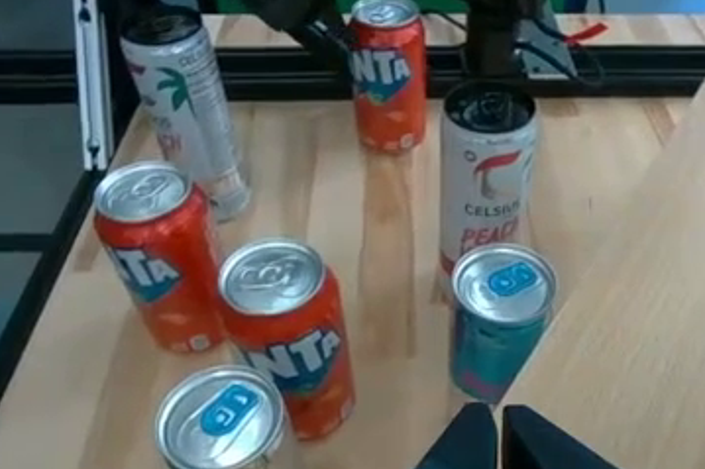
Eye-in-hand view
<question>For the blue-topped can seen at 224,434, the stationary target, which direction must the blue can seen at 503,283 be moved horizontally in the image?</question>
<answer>left</answer>
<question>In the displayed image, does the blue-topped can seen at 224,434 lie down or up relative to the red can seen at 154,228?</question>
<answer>down</answer>
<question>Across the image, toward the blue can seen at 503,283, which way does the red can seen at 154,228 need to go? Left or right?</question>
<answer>right</answer>
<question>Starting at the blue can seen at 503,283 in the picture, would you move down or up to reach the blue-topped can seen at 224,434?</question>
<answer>down</answer>
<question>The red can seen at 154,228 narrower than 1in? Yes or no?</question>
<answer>No.</answer>
